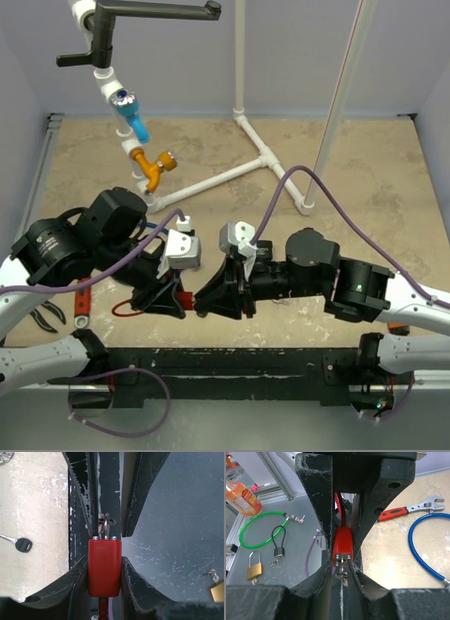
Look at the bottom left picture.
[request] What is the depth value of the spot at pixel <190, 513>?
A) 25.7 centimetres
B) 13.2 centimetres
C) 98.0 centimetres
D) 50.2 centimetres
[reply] D
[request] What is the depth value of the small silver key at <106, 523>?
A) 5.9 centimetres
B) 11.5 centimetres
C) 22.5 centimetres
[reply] B
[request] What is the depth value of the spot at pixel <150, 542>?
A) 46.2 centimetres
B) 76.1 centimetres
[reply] A
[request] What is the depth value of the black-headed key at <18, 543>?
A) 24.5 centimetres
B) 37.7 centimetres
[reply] B
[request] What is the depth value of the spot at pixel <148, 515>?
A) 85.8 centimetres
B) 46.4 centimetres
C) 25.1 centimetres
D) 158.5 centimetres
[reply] B
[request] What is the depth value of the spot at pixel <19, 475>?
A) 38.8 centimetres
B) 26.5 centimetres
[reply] A
